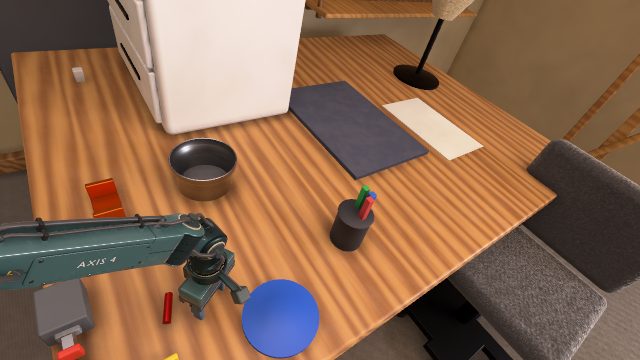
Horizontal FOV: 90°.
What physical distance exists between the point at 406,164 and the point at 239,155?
59.5 centimetres

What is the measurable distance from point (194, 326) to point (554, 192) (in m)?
1.333

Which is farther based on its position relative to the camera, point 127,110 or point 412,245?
point 127,110

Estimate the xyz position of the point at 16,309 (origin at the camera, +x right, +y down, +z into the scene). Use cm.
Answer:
(-117.5, 50.1, 123.8)

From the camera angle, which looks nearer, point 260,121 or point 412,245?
point 412,245

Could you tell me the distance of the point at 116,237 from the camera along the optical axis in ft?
1.193

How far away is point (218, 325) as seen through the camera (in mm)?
652

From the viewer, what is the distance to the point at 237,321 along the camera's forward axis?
0.665 m

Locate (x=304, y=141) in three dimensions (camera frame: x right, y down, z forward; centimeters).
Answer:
(-5.6, -13.8, 114.8)

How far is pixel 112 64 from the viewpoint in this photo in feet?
4.083

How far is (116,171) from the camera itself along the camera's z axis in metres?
0.878

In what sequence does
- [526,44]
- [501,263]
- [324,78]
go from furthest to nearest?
1. [526,44]
2. [324,78]
3. [501,263]

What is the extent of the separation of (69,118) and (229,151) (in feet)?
1.737

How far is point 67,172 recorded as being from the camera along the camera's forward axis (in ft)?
2.764

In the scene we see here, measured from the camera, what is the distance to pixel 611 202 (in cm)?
110.8

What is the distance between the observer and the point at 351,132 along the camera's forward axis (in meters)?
1.218

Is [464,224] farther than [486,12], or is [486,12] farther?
[486,12]

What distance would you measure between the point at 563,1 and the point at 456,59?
3.288 feet

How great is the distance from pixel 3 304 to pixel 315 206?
1316 mm

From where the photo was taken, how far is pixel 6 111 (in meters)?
1.527

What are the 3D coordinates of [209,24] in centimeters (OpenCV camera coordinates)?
(-29.5, -41.5, 85.3)

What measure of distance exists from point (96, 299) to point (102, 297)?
10 mm

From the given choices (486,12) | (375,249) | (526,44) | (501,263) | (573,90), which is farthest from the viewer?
(486,12)
